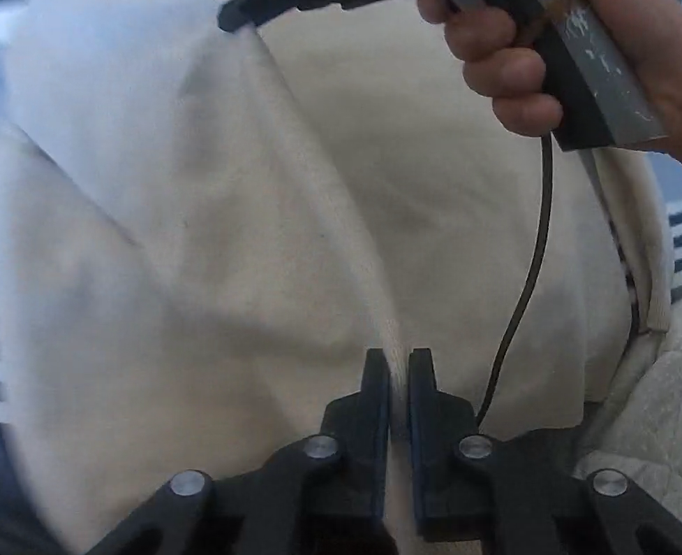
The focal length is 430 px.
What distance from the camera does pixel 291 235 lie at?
0.207 m

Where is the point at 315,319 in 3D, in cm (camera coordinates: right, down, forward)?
(-1.2, 1.9, 20.0)

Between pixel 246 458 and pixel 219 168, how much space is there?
14.8cm

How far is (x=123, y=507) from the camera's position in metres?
0.175

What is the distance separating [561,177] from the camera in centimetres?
28.4

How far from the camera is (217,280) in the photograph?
8.13 inches

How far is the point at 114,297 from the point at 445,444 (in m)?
0.191

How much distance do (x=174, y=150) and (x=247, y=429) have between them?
15.1cm

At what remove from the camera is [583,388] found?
249mm

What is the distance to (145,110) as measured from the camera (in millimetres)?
222

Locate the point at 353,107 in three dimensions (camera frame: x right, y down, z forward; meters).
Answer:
(0.006, -0.111, 0.266)

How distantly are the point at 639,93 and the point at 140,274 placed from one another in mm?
243

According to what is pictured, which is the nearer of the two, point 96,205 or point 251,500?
point 251,500

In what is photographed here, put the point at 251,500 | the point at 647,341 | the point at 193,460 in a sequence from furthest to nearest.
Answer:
the point at 647,341
the point at 193,460
the point at 251,500

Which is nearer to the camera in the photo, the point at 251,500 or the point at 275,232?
the point at 251,500

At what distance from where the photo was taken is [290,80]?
26.9 centimetres

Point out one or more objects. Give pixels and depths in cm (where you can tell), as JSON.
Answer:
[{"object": "cable", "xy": [543, 228]}, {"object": "cream knit garment", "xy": [185, 228], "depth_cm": 21.0}]

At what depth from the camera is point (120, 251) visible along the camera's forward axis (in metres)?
0.216
